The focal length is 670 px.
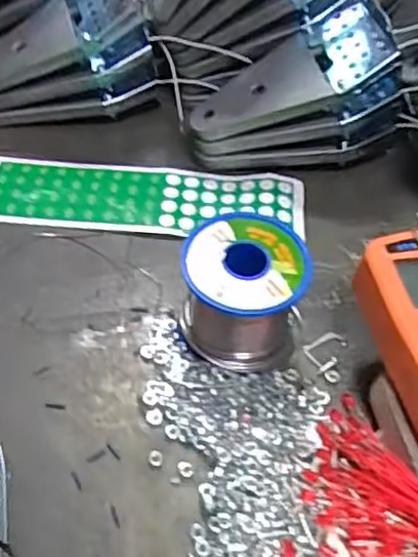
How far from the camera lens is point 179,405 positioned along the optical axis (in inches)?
13.89

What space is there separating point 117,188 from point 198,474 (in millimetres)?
209

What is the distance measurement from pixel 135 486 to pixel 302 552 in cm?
8.3

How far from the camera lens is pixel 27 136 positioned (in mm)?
505

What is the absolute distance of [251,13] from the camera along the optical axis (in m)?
0.465

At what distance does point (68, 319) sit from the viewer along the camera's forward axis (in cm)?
38.9

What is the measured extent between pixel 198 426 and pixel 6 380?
10.6 cm

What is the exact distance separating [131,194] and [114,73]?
95 mm

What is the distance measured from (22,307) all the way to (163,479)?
13.5 cm

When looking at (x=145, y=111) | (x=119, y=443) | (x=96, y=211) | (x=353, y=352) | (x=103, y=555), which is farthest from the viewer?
(x=145, y=111)

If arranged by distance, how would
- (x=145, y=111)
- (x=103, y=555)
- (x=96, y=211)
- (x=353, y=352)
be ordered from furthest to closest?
(x=145, y=111), (x=96, y=211), (x=353, y=352), (x=103, y=555)

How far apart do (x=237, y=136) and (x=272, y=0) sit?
0.322 ft

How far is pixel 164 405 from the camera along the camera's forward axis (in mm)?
354

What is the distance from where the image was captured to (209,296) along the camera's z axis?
328mm

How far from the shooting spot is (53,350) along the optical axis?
1.231 ft

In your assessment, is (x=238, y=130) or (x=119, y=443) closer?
(x=119, y=443)

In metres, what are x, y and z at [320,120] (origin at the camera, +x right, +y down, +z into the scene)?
(0.074, -0.106, 0.447)

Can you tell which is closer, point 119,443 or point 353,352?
point 119,443

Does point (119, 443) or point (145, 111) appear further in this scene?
point (145, 111)

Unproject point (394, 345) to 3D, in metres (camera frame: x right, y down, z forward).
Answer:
(0.085, 0.030, 0.313)

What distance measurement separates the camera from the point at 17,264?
413 mm

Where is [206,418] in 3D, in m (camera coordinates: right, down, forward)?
(-0.002, 0.072, 0.347)

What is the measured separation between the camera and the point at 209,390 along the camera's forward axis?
357 mm
